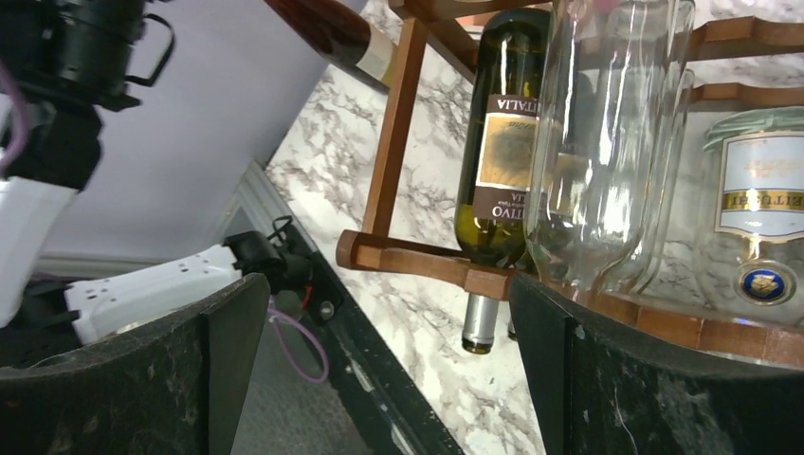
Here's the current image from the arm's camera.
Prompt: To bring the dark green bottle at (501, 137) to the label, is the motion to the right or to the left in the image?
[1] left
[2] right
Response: 2

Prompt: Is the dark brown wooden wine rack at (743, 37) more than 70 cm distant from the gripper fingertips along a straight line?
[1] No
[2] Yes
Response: 1

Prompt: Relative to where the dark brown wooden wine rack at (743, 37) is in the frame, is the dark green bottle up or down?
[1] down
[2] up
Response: 1

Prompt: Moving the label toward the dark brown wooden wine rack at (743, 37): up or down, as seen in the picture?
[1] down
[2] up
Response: 2

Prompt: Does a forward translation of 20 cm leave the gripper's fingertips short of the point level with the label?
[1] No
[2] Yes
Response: 1

